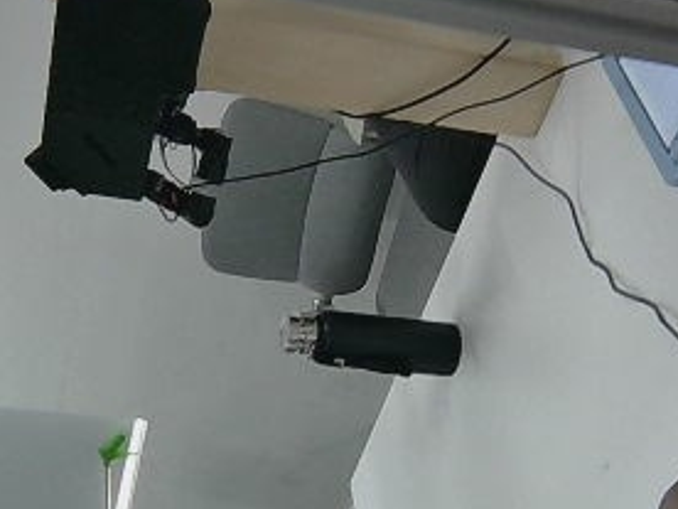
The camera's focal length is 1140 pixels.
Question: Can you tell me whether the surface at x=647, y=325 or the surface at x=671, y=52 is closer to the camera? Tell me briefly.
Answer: Looks like the surface at x=671, y=52.

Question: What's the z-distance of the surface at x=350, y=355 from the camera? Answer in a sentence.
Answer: I'd estimate 1.41 meters.

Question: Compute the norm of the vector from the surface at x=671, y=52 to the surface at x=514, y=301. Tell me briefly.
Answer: Straight line: 0.82 meters.

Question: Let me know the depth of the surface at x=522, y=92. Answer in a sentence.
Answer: I'd say 1.27 meters.

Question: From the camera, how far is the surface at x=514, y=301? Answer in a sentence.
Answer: It's roughly 1.32 meters from the lens.

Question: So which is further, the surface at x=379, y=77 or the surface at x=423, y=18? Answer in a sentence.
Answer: I think the surface at x=379, y=77.

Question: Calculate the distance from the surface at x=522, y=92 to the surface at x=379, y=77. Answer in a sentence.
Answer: That's roughly 0.16 meters.

